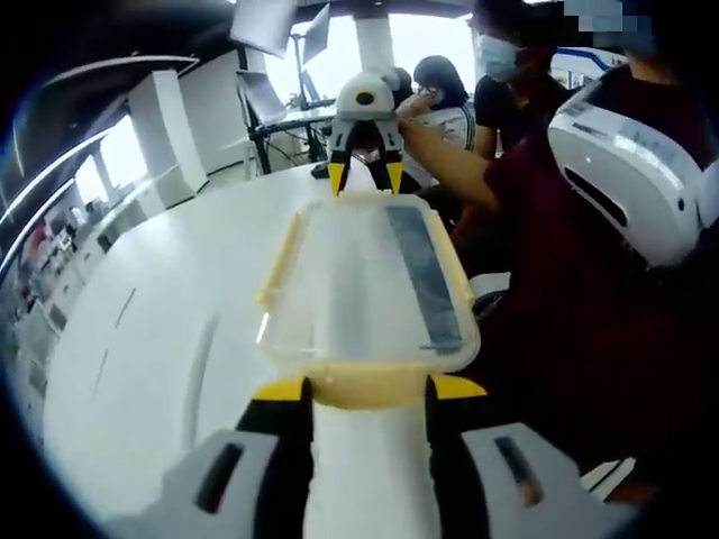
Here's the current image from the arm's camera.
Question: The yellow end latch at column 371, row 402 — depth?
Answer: 11.0 cm.

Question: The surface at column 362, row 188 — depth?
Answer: 48.6 cm.

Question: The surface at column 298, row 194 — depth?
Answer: 51.2 cm.

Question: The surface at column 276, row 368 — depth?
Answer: 21.7 cm.

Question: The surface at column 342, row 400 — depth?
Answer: 11.0 cm.

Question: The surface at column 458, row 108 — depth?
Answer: 84.0 cm.

